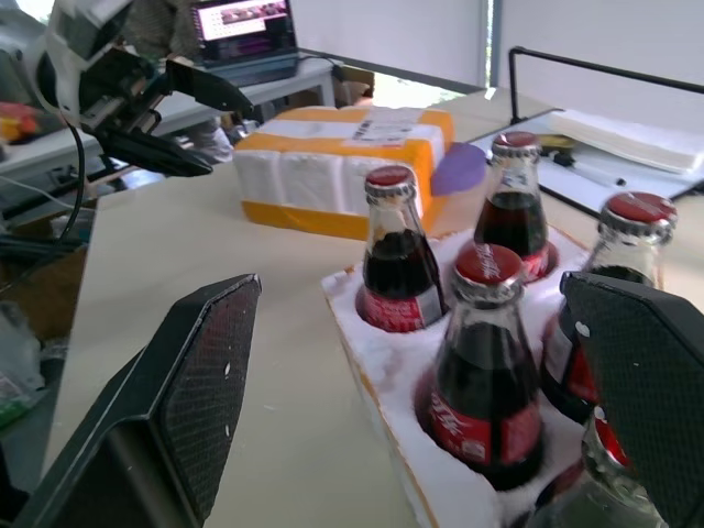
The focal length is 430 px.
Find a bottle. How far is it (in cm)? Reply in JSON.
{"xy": [485, 417], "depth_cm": 19.0}
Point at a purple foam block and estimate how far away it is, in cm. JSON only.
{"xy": [460, 171], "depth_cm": 51.3}
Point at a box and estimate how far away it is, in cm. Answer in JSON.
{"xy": [448, 495], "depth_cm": 18.3}
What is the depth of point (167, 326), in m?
0.070
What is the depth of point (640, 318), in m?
0.074
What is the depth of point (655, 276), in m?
0.198
